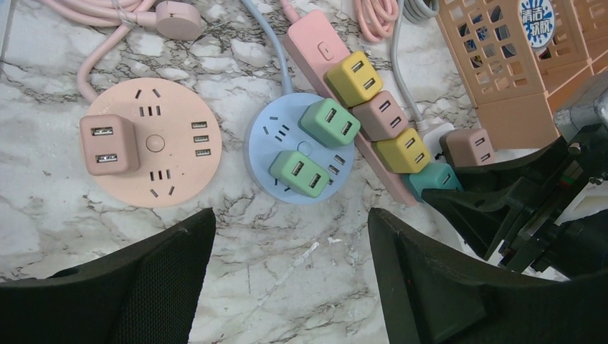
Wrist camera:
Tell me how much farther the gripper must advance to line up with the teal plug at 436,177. 99 mm
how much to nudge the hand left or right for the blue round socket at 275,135 Left 21 mm
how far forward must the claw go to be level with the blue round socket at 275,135 133 mm
